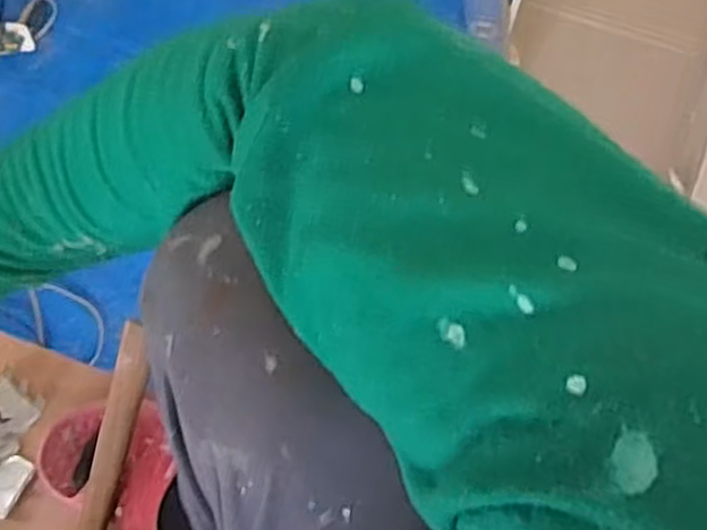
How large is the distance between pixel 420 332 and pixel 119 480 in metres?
0.548

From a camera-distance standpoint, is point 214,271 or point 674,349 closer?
point 674,349

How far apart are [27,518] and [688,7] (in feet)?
4.875

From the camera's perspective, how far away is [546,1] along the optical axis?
1661 millimetres

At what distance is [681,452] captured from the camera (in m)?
0.179

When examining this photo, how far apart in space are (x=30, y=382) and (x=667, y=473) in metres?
0.704

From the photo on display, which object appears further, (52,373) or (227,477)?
(52,373)

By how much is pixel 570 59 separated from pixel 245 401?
4.810ft

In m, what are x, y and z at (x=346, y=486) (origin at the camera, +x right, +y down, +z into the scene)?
(-0.003, 0.080, 0.318)

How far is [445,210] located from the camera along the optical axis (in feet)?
0.804

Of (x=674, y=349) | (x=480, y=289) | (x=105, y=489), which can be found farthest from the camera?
(x=105, y=489)

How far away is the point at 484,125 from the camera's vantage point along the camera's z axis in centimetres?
26.7

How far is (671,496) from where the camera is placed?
0.176m

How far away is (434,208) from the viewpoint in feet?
0.807

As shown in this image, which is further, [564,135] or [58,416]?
[58,416]

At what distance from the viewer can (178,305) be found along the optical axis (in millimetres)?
315

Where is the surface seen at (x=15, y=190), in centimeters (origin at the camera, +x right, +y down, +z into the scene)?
(-15.4, -3.4, 38.1)

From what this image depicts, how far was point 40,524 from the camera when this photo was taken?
0.762 meters

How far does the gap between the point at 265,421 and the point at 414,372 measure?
0.268ft

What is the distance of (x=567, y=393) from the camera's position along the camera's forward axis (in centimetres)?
20.0

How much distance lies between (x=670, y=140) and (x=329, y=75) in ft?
4.985

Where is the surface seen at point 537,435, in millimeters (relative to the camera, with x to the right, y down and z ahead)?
(40, 38, 200)

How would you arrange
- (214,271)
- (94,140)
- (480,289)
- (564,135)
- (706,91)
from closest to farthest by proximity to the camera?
(480,289)
(564,135)
(214,271)
(94,140)
(706,91)
